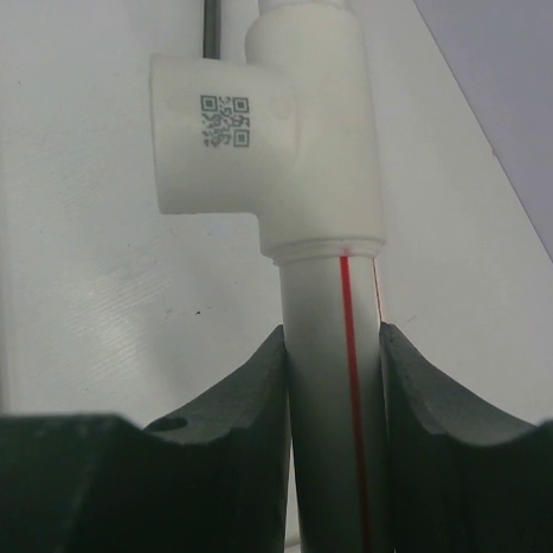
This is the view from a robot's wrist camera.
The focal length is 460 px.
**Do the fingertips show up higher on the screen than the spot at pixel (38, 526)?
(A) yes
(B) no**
(A) yes

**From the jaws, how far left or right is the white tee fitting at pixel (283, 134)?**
left: 0.012 m

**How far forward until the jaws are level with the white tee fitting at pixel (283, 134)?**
0.011 m

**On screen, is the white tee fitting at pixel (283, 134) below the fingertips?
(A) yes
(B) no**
(B) no

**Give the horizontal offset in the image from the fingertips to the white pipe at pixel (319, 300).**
left: 0.005 m

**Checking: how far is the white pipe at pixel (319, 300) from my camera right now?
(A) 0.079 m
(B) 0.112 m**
(B) 0.112 m

